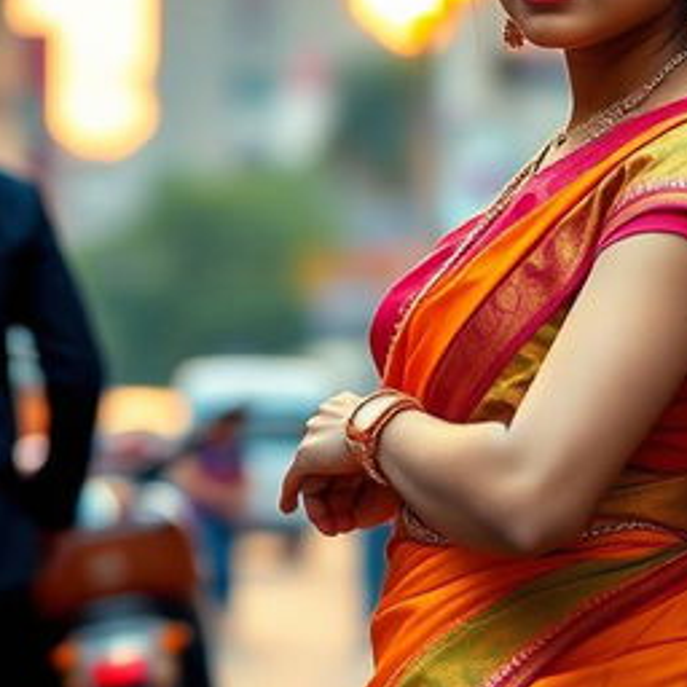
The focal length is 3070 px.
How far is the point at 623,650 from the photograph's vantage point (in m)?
2.54

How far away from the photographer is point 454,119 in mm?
68972

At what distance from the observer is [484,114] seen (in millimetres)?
62464

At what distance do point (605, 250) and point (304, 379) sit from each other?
32346 millimetres

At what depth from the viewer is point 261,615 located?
846 inches

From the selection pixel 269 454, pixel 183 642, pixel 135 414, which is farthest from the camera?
pixel 135 414

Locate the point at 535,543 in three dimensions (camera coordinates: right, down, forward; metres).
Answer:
(0.15, 0.16, 2.43)

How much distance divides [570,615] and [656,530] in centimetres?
11

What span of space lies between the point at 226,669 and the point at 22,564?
35.6 feet

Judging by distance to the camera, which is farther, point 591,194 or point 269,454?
point 269,454

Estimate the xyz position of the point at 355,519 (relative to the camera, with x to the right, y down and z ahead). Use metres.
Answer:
(0.01, 0.16, 2.77)

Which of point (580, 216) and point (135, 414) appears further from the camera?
point (135, 414)

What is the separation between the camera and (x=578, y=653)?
8.38 ft

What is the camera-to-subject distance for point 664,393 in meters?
2.45

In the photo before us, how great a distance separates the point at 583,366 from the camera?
241cm

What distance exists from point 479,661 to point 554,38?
53 cm

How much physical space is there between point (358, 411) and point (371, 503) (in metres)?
0.18

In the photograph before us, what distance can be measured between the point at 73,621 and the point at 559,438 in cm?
432

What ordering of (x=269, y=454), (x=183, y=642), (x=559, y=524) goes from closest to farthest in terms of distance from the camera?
(x=559, y=524) < (x=183, y=642) < (x=269, y=454)

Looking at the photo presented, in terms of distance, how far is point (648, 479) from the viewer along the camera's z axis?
2566 millimetres

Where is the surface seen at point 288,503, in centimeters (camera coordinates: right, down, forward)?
(-5, 14, 279)

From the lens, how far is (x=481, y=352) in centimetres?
257
